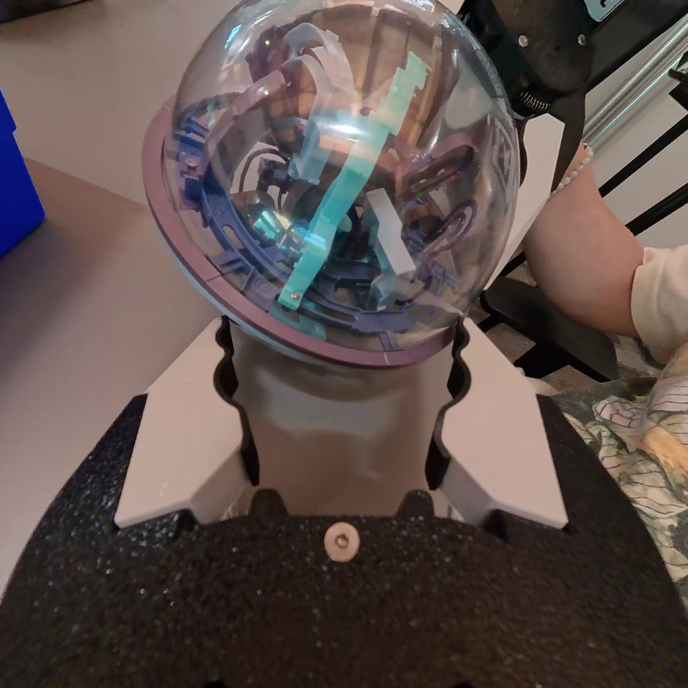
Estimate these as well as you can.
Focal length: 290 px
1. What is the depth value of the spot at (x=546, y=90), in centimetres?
16cm
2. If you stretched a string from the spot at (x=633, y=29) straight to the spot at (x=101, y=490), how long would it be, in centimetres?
121cm
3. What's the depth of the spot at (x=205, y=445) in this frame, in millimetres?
71mm
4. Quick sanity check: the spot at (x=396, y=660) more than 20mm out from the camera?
yep
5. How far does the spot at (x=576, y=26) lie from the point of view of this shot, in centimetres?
16cm
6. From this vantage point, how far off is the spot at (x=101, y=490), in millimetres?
62mm
